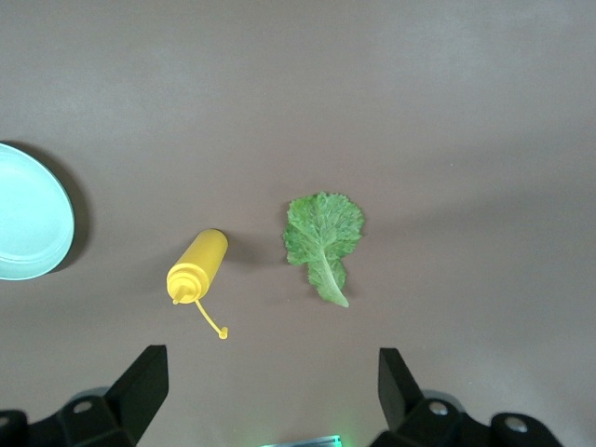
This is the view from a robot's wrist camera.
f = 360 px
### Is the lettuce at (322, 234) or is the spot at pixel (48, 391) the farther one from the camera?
the spot at pixel (48, 391)

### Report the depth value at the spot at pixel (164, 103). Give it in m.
0.476 meters

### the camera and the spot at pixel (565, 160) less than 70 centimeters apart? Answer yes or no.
yes

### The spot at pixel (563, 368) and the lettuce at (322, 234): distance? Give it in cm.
49.4 centimeters

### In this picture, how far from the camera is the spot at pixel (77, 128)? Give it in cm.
48.3 centimeters

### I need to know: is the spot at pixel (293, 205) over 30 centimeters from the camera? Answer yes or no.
yes

